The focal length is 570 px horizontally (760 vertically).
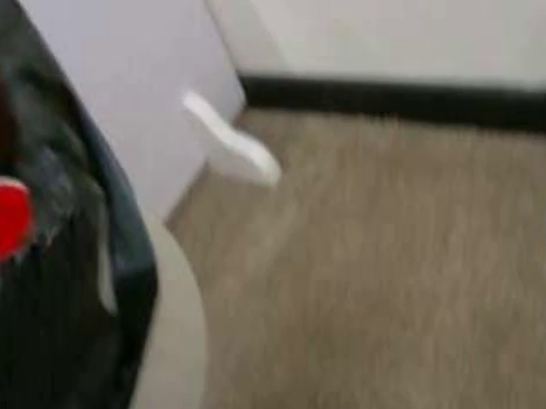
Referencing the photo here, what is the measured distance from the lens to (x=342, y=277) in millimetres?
666

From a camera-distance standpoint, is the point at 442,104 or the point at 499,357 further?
the point at 442,104

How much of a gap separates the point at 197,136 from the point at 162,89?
7.9 centimetres

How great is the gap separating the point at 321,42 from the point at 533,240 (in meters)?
0.35

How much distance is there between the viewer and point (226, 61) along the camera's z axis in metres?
0.90

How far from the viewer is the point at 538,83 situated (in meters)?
0.62

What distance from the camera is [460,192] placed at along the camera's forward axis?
0.66m

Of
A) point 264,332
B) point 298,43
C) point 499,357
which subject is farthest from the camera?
point 298,43

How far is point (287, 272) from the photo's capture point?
710 millimetres

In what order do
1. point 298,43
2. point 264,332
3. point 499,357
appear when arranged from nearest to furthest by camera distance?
1. point 499,357
2. point 264,332
3. point 298,43

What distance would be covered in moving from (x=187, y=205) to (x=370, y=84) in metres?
0.31

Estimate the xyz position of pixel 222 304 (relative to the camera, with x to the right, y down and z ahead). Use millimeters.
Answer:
(-66, 97, 727)

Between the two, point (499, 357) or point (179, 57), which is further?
point (179, 57)

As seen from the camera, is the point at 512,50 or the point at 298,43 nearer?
the point at 512,50

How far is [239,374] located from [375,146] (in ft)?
0.98

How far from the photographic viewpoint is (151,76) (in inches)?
31.89

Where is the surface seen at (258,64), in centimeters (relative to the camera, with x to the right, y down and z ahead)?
(-2.3, -16.3, 89.1)

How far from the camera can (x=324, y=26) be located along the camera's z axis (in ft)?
2.50

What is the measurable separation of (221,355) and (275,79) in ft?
1.16

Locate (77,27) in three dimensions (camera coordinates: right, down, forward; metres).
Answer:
(-0.250, -0.169, 0.730)

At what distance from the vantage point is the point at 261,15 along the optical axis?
82.2 cm

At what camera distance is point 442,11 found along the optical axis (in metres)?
0.64

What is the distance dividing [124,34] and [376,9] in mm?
338
